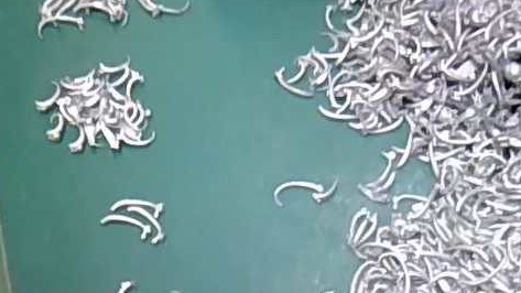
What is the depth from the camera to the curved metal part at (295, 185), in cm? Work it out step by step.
Edge pixels: (272, 194), (324, 191)
Actual size across the line of sight ≈ 3.2 cm
Size in pixels = √((324 - 272)² + (194 - 191)²) = 52 px
Focal length ≈ 640 px
Distance from the camera = focal length · actual size / size in pixels = 640 · 3.2 / 52 = 39.4 cm
